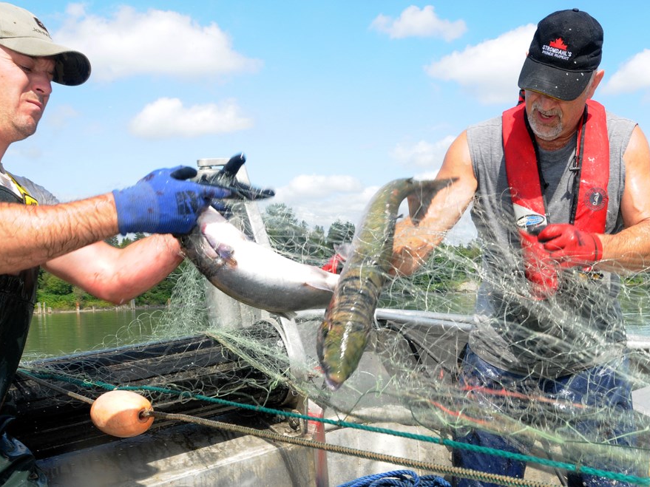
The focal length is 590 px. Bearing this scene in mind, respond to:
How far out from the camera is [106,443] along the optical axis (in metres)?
3.23

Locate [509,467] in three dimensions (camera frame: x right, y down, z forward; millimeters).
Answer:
(928, 1130, 2989)

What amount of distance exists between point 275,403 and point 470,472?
6.00 ft

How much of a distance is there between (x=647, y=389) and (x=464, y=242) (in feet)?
5.43

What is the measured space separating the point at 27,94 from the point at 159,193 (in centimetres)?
95

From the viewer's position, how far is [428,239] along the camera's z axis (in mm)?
2526

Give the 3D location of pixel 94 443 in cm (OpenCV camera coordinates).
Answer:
(-124, 108, 319)

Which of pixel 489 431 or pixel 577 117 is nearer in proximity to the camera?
pixel 489 431

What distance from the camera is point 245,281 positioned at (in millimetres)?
2238

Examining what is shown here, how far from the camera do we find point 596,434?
8.19 feet

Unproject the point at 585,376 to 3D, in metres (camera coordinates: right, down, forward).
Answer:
(1.23, 0.63, 2.80)

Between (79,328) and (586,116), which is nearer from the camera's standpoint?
(586,116)

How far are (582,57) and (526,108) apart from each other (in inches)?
12.9

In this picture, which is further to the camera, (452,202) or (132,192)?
(452,202)

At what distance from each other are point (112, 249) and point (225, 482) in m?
1.39

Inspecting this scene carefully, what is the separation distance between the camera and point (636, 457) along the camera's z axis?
7.52ft

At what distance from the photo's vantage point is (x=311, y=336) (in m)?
3.89

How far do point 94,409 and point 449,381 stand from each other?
1.69m

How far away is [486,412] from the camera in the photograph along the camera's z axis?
8.26 feet

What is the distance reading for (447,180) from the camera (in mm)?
2932

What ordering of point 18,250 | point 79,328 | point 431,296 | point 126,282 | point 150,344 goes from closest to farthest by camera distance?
point 18,250 < point 431,296 < point 126,282 < point 150,344 < point 79,328

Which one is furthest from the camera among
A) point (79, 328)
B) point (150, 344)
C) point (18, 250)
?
point (79, 328)

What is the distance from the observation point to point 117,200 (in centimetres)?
221
